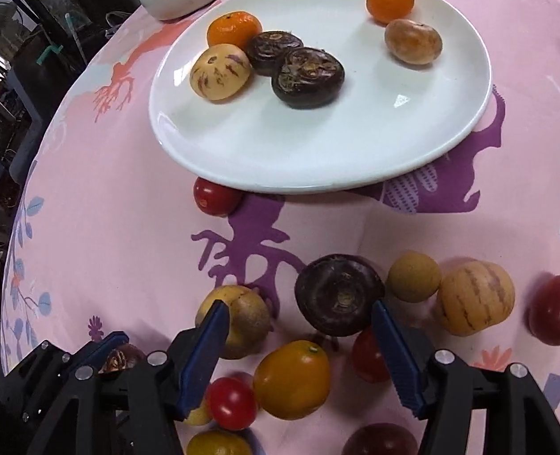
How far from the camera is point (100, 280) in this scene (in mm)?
194

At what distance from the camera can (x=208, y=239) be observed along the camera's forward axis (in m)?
0.172

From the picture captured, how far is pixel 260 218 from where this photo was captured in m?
0.165

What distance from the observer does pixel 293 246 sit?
0.508 ft

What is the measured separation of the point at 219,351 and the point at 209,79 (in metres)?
0.165

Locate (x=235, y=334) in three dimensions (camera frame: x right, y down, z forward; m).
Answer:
(-0.023, 0.052, 0.126)

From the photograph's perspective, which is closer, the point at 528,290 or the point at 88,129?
the point at 528,290

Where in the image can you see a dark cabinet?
(36, 75)

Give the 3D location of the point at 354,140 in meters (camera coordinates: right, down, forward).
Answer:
(0.044, -0.053, 0.155)

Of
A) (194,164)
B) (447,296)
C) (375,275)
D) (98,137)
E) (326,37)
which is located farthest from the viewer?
(98,137)

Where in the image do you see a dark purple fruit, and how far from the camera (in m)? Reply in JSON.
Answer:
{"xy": [339, 294], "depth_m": 0.123}

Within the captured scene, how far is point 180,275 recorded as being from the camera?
6.79 inches

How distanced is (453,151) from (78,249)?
31.8 centimetres

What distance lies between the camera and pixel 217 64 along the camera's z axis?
161mm

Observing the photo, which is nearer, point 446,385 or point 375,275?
point 446,385

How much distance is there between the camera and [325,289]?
12.5 centimetres

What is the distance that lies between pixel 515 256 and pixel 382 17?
20.5 cm

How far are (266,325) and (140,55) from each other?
0.351m

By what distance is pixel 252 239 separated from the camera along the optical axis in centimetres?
16.3

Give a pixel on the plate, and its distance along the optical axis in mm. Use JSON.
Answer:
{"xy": [304, 157], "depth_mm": 160}
